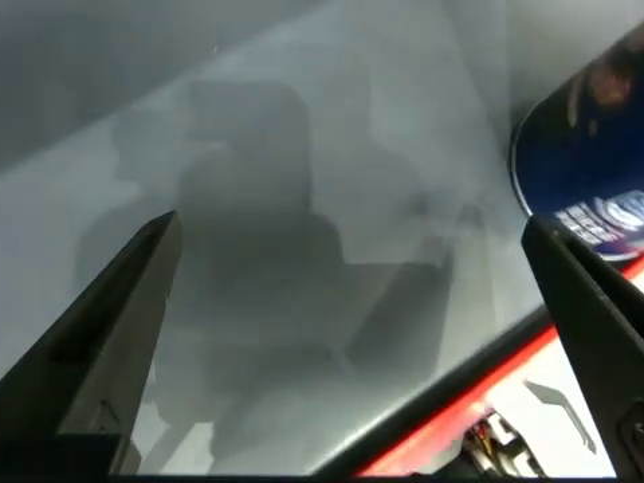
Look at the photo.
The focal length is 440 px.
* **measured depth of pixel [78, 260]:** 6.0 in
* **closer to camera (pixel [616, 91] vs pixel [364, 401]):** pixel [616, 91]
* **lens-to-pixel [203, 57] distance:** 6.7 in
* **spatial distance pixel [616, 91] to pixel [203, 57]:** 5.4 in
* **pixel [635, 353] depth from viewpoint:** 3.1 in
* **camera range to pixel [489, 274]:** 6.3 in
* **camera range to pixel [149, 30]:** 6.7 in
